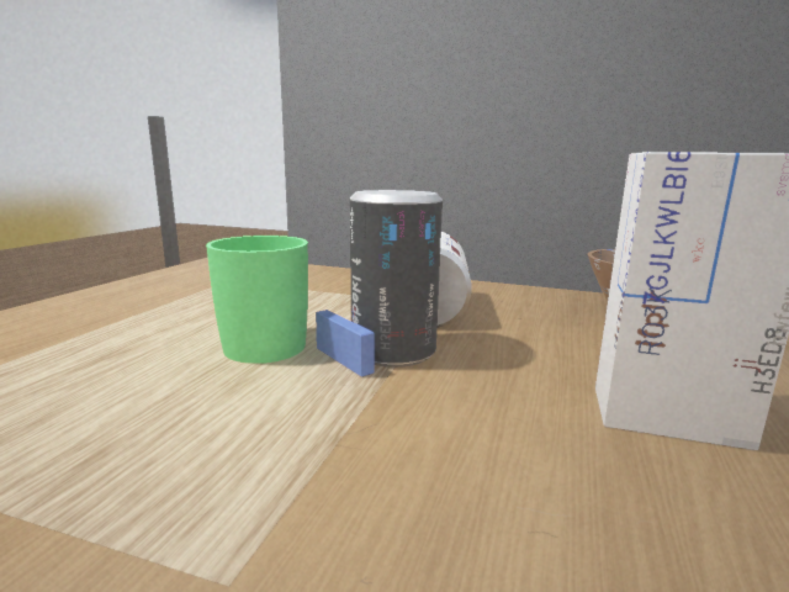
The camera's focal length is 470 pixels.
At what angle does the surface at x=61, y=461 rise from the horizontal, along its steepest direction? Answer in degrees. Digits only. 0
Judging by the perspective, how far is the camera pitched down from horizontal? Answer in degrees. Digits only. 16
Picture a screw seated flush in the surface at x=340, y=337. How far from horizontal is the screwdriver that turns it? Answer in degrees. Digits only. 0
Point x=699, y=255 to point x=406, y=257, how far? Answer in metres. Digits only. 0.165
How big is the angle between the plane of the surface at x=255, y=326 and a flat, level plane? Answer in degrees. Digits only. 86
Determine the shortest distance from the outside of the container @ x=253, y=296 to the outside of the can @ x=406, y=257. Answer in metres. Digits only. 0.033
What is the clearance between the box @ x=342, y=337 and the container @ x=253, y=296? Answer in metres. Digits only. 0.007
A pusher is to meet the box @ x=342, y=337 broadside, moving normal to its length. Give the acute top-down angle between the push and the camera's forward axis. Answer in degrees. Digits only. 52
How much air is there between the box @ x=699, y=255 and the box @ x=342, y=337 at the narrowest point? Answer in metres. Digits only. 0.147
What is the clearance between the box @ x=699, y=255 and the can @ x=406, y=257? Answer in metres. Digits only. 0.113
